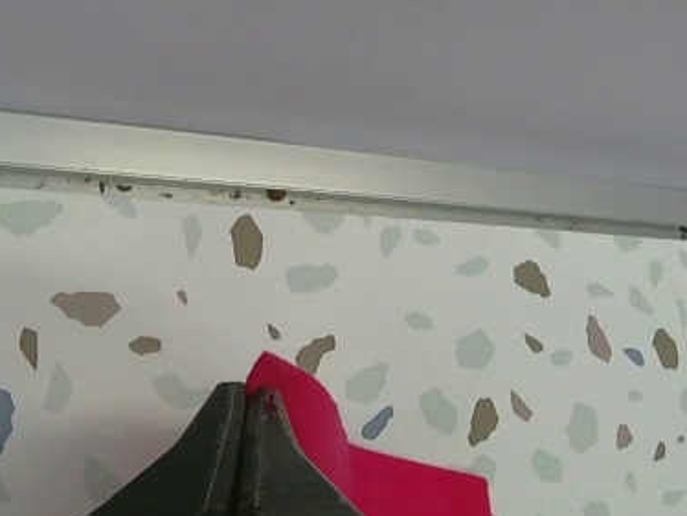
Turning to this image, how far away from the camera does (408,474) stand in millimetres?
254

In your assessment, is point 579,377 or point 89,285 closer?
point 89,285

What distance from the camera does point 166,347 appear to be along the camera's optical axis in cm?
23.2

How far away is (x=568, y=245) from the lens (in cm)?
32.8

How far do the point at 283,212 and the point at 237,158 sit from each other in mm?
34

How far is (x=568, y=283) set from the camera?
0.321 m

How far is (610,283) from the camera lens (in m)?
0.332

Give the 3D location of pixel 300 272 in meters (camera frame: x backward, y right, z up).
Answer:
(-0.263, -0.016, -0.006)

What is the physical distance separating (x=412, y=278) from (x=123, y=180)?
0.117 meters

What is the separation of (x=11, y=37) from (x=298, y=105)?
10.3 centimetres

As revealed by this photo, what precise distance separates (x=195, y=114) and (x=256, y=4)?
7.0 centimetres

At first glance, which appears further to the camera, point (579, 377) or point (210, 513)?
point (579, 377)

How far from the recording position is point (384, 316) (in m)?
0.274

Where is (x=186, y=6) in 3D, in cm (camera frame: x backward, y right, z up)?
(-20.9, -4.6, 7.4)

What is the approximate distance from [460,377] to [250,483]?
0.649 ft

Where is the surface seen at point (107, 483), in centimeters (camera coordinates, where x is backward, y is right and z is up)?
(-21.1, -7.2, -6.9)

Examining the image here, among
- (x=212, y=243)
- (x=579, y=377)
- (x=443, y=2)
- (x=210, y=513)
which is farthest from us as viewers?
(x=579, y=377)

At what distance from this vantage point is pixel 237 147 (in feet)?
0.939

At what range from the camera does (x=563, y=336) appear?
12.22 inches

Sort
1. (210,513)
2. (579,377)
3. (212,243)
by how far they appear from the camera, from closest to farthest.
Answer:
(210,513) → (212,243) → (579,377)

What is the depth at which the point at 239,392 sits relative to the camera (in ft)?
0.449

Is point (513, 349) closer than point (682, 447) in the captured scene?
Yes

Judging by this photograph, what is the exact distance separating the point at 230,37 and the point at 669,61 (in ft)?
0.520
